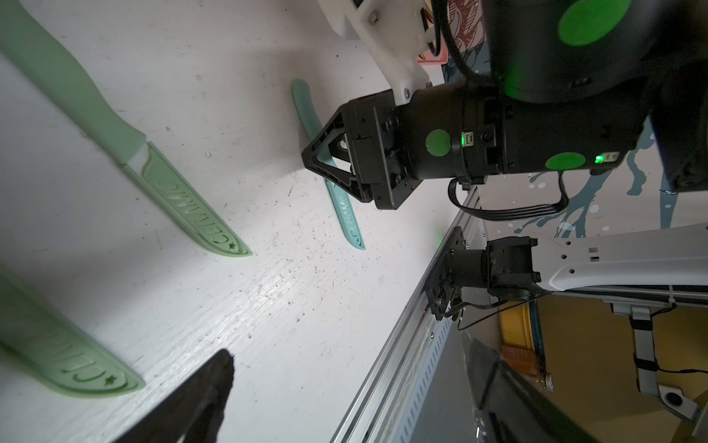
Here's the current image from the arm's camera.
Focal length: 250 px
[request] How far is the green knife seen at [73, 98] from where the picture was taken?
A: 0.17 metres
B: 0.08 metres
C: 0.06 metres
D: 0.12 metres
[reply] D
